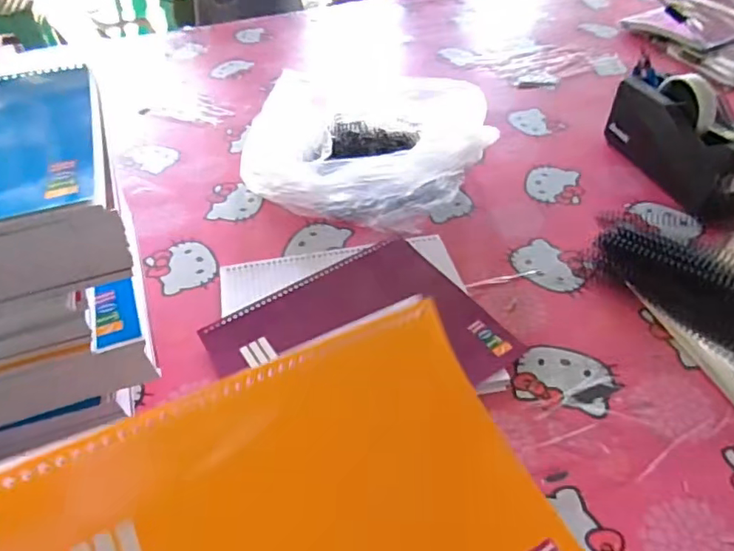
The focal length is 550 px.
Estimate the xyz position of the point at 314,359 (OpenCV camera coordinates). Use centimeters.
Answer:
(-2.9, 4.6, 30.9)

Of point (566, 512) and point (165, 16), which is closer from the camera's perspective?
point (566, 512)

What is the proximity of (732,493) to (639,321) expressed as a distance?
0.552 ft

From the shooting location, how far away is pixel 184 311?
22.46 inches

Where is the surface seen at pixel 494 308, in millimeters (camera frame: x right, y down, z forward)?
(128, 32, 568)

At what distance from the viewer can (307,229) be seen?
2.152ft

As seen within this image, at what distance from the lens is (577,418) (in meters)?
0.49

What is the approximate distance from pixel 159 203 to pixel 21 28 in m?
1.84

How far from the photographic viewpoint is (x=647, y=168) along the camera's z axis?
72.5 centimetres

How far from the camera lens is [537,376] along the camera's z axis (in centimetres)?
51.6

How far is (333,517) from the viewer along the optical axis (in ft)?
1.00

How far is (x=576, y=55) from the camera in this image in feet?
3.27

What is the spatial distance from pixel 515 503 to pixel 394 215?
0.40 metres

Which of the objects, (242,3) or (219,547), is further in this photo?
(242,3)

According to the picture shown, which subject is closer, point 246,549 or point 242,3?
point 246,549

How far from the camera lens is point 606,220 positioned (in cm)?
65.7

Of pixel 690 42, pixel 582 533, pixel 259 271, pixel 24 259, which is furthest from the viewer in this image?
pixel 690 42

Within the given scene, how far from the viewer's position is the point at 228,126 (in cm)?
82.3

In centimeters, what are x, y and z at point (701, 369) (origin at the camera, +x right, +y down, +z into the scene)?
(30.2, 8.4, 52.3)

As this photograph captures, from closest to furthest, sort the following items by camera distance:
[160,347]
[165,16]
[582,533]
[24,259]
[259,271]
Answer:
1. [24,259]
2. [582,533]
3. [160,347]
4. [259,271]
5. [165,16]

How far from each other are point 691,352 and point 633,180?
27.3cm

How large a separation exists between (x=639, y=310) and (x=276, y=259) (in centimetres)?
38.1

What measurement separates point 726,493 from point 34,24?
2.46 m
